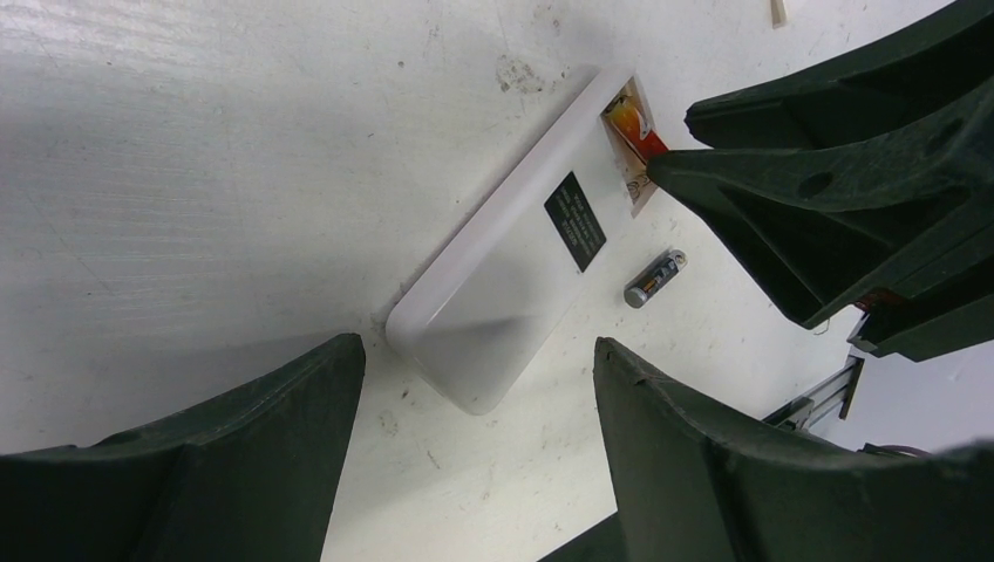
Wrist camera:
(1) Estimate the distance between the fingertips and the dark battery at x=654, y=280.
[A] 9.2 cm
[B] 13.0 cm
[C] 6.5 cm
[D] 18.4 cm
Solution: [B]
